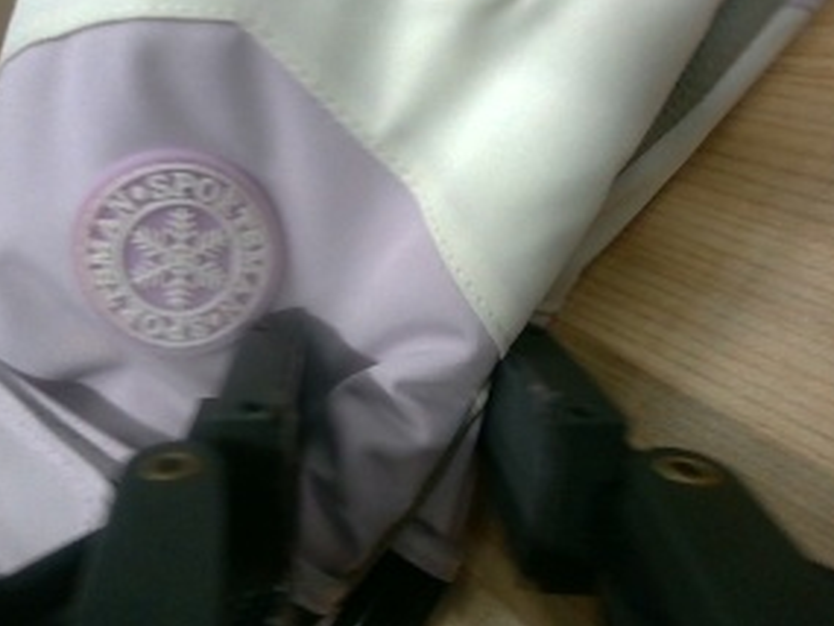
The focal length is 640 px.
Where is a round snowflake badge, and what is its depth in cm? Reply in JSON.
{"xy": [179, 235], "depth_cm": 9.1}
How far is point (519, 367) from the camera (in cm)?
8.4
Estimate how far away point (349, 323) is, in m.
0.09
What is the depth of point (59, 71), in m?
0.09
